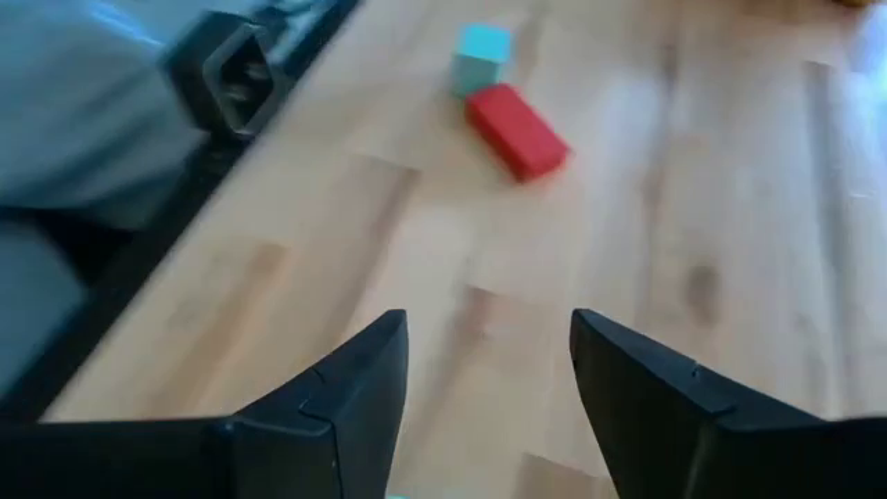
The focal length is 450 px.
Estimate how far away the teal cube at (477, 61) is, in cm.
25.2
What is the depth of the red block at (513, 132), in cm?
26.7
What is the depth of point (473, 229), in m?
0.23
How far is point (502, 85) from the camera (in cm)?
26.6
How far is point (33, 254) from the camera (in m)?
0.39
